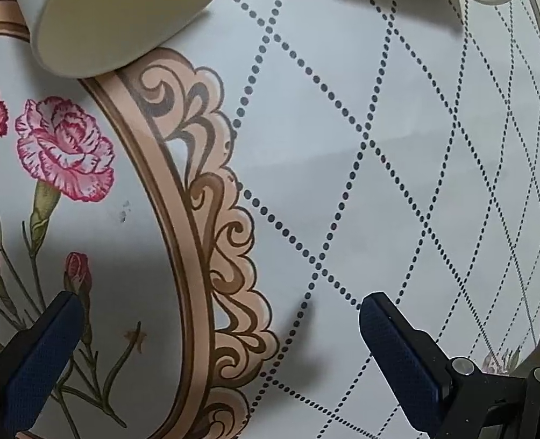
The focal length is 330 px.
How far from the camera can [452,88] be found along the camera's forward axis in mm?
133

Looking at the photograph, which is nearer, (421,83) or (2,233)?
(2,233)

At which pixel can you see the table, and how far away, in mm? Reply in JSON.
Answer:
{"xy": [386, 157], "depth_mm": 126}

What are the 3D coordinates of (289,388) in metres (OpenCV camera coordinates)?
(0.011, 0.075, 0.135)

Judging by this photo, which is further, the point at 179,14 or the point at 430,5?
the point at 430,5

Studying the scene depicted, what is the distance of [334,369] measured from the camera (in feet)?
0.461

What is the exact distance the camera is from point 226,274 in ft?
0.375

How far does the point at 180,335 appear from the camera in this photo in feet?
0.372

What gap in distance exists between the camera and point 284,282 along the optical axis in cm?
12.2

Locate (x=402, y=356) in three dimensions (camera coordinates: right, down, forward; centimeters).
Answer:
(3.9, 3.9, 8.4)

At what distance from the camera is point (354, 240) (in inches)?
5.06

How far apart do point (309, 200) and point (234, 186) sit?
0.092 ft

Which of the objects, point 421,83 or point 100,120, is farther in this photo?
point 421,83

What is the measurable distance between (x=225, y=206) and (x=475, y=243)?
13.8 cm

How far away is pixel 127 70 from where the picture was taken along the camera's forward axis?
0.090 meters

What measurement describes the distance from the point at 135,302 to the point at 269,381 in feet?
0.218

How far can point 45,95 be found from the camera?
83mm
